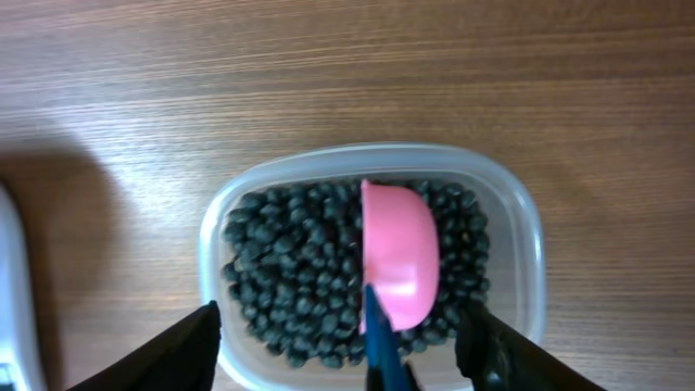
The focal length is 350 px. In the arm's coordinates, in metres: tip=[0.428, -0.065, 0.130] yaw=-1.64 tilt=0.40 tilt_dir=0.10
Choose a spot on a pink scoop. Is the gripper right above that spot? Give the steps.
Pink scoop: pixel (402, 244)
Spot straight below the gripper: (356, 257)
Error right in the image: about 0.021 m
Error up in the image: about 0.010 m
Image right, in the arm's axes = (cos(yaw), sin(yaw)) = (cos(-1.64), sin(-1.64)) = (-0.069, -0.998)
Image up, in the arm's axes = (-sin(yaw), cos(yaw)) = (0.998, -0.069)
Move = error right * image right + error up * image up = 0.021 * (-0.069, -0.998) + 0.010 * (0.998, -0.069) = (0.009, -0.022) m
Target = tip + move = (0.428, -0.065) + (0.009, -0.022) = (0.437, -0.087) m
Length of the move = sqrt(0.009^2 + (-0.022)^2) = 0.024 m
Lined up (within 0.02 m)? 0.024 >= 0.02, so no
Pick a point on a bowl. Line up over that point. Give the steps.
Bowl: pixel (394, 161)
Spot straight below the gripper: (356, 257)
Error right in the image: about 0.018 m
Error up in the image: about 0.047 m
Image right, in the arm's axes = (cos(yaw), sin(yaw)) = (cos(-1.64), sin(-1.64)) = (-0.069, -0.998)
Image up, in the arm's axes = (-sin(yaw), cos(yaw)) = (0.998, -0.069)
Move = error right * image right + error up * image up = 0.018 * (-0.069, -0.998) + 0.047 * (0.998, -0.069) = (0.046, -0.021) m
Target = tip + move = (0.428, -0.065) + (0.046, -0.021) = (0.474, -0.086) m
Length of the move = sqrt(0.046^2 + (-0.021)^2) = 0.051 m
Lined up before moving (within 0.02 m)? 0.051 >= 0.02, so no
